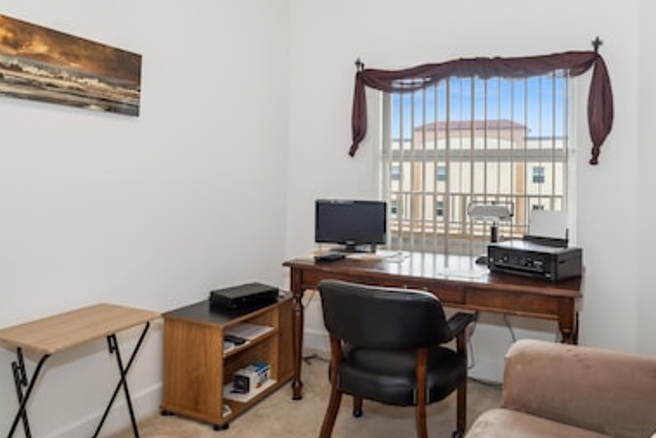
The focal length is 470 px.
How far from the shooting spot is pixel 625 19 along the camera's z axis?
8.09 ft

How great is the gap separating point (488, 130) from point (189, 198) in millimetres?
1936

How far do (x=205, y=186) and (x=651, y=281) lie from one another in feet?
8.76

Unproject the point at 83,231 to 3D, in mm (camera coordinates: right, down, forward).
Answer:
(-1139, 40, 2387)

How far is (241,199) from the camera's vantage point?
3322mm

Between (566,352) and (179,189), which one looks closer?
(566,352)

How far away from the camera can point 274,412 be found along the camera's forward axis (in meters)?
2.72

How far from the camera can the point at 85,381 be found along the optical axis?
8.14ft

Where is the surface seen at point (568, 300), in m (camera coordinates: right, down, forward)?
(1.13, 0.38, 2.13)

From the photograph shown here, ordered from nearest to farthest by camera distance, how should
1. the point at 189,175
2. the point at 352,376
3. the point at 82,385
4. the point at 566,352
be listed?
the point at 566,352 → the point at 352,376 → the point at 82,385 → the point at 189,175

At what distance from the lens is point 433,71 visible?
118 inches

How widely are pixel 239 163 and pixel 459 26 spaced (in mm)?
1766

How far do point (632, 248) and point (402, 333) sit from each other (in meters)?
1.63

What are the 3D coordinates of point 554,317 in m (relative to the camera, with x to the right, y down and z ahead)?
(1.08, 0.46, 2.18)

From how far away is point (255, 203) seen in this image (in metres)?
3.44

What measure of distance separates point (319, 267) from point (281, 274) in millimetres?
955

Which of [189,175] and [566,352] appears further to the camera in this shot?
[189,175]

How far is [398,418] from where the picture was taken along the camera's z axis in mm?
2617

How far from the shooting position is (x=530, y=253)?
2.33 metres

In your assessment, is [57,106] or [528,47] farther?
[528,47]

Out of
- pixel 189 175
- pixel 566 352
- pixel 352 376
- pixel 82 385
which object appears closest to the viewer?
pixel 566 352

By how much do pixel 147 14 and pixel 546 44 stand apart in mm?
2344

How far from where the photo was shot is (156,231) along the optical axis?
2.75 meters
